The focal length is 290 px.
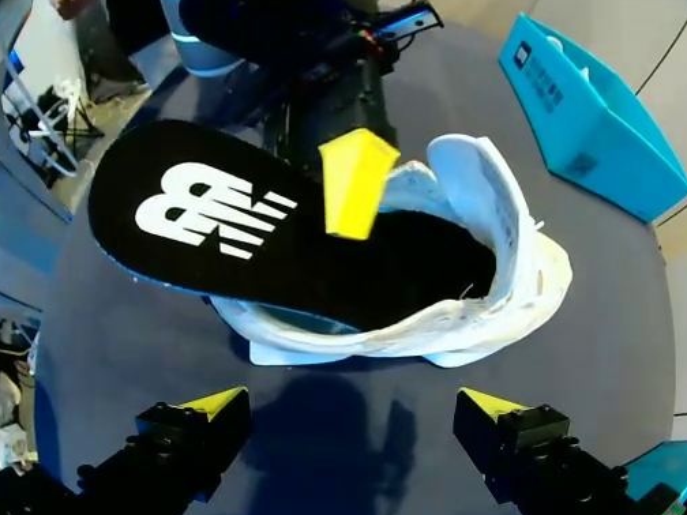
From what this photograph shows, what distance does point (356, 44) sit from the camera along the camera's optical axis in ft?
0.35

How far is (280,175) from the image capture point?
0.10 m

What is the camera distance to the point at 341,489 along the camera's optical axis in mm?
170

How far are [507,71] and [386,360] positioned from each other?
586 mm

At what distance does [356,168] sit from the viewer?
0.335 feet

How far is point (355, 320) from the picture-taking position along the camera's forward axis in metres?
0.12

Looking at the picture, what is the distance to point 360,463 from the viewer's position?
0.18 m

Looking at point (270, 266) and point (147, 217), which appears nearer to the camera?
point (147, 217)

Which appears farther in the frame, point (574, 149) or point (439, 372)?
point (574, 149)

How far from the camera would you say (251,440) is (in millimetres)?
184

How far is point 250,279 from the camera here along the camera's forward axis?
0.09m

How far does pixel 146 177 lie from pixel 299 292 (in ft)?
0.22

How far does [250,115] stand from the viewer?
0.15 metres

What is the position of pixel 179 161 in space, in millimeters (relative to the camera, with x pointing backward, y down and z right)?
(-74, -30, -50)

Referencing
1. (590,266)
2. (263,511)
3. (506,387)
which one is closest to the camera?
(263,511)

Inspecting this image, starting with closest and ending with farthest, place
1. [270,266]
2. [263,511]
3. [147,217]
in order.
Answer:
[147,217]
[270,266]
[263,511]

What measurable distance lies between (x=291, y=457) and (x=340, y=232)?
183 mm

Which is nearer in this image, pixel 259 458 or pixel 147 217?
pixel 147 217

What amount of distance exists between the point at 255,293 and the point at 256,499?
19.8cm

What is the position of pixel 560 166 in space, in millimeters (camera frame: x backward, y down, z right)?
(-301, -137, 297)

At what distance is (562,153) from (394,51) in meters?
0.32

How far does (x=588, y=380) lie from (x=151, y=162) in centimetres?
38.4

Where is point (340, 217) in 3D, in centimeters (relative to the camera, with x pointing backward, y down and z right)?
(-10.5, -1.5, -0.1)
